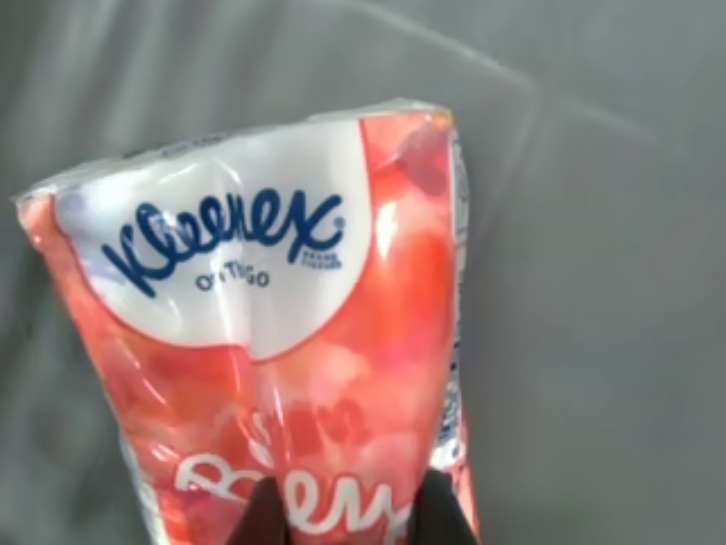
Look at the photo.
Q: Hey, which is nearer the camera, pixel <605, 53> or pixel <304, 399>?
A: pixel <304, 399>
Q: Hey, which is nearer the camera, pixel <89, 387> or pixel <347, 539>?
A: pixel <347, 539>
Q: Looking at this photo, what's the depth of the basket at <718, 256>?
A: approx. 11.1 centimetres
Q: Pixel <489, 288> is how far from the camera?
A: approx. 11.4 centimetres
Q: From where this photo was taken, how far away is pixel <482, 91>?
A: approx. 10.8 centimetres
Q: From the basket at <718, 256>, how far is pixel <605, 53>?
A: approx. 3.5 centimetres
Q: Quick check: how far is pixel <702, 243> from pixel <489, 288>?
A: approx. 3.2 centimetres
